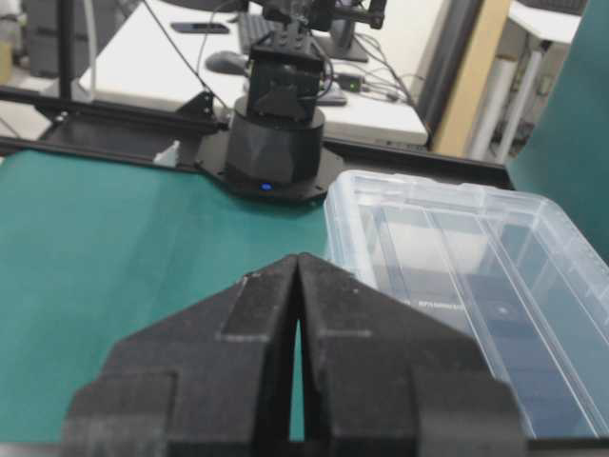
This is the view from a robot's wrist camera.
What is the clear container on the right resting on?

The clear container is resting on the green tabletop.

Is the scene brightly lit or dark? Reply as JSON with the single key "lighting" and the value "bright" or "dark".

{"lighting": "bright"}

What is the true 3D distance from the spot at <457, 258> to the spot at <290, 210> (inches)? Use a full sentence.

The straight-line distance between the spot at <457, 258> and the spot at <290, 210> is 11.4in.

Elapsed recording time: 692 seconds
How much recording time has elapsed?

The elapsed recording time is 692 seconds.

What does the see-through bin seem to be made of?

It seems to be made of clear plastic.

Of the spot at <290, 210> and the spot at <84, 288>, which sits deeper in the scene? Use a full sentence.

Of the spot at <290, 210> and the spot at <84, 288>, the more distant from the viewpoint is the spot at <290, 210>.

